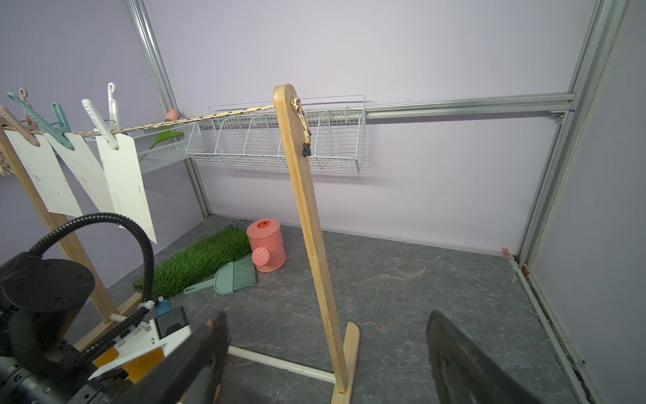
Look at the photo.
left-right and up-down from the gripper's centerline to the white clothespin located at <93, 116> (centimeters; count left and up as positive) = [29, 4]
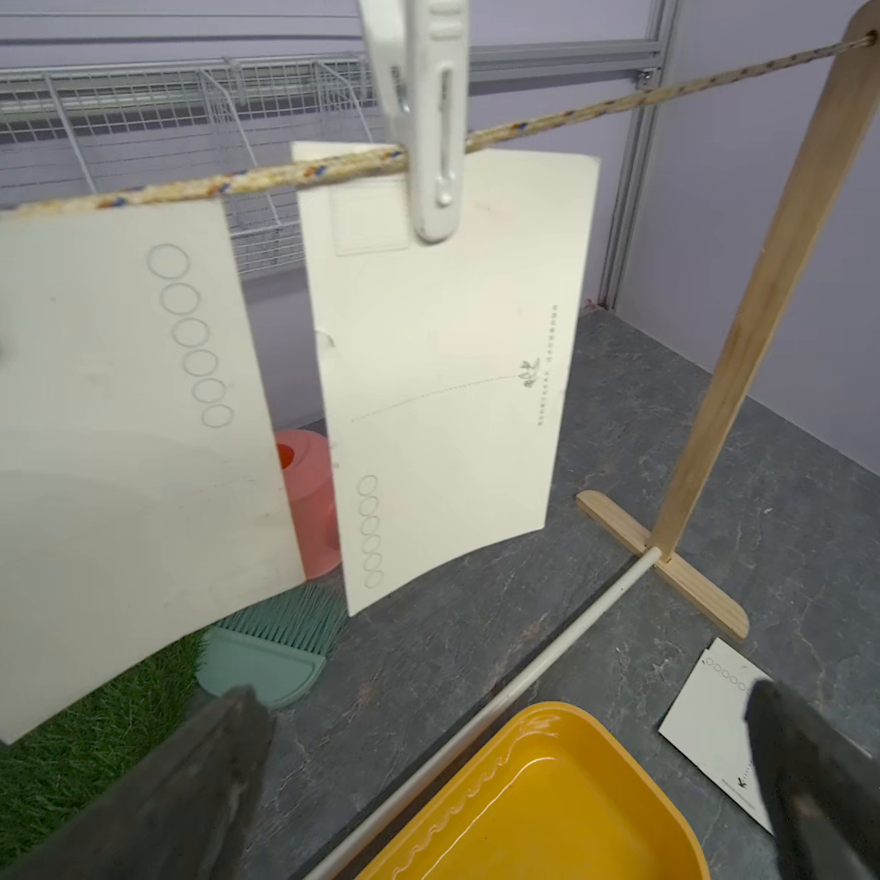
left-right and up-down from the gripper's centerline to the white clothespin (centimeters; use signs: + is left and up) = [2, 11]
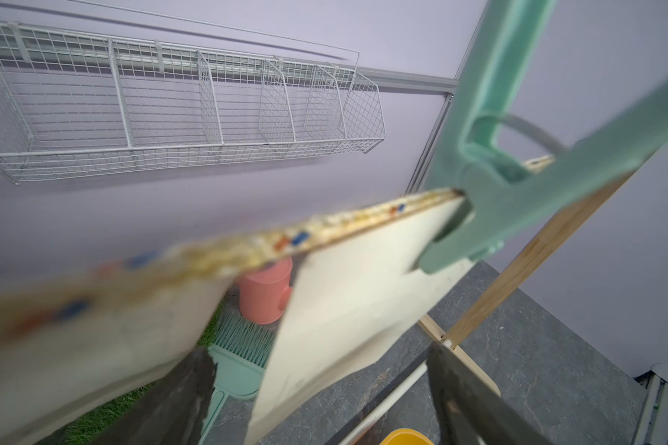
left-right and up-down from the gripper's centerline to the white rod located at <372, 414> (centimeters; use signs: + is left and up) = [-9, -35]
